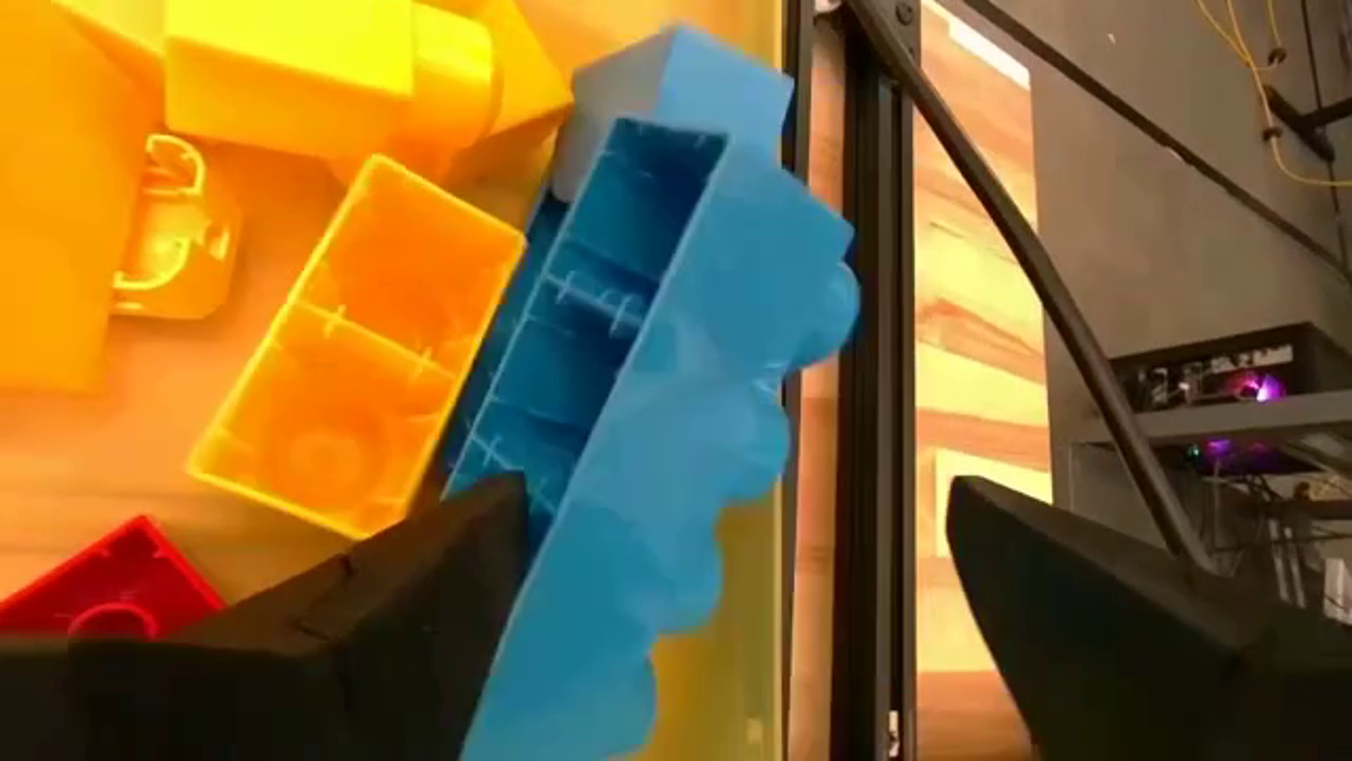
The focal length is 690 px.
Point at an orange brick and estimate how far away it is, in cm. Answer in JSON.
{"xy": [362, 347], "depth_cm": 12.2}
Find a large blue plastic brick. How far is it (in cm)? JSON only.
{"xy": [658, 402], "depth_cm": 10.1}
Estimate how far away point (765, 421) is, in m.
0.110
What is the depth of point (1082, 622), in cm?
7.7
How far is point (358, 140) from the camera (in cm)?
13.5
